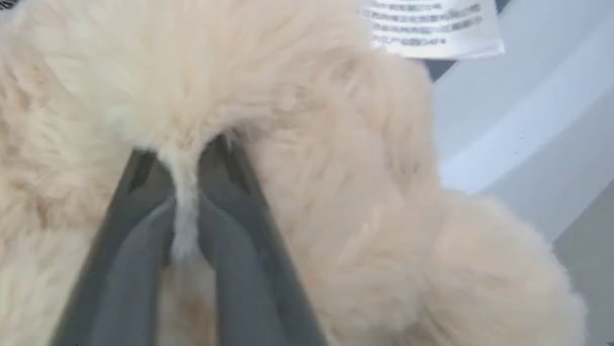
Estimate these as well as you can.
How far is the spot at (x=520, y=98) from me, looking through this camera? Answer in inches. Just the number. 11.3
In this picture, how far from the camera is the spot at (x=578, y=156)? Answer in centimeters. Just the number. 30.3
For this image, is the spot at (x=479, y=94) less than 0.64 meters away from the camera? yes
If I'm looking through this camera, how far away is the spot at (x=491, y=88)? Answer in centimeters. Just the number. 27.3
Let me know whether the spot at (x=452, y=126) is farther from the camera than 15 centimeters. yes
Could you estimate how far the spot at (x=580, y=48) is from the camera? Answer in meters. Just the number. 0.266
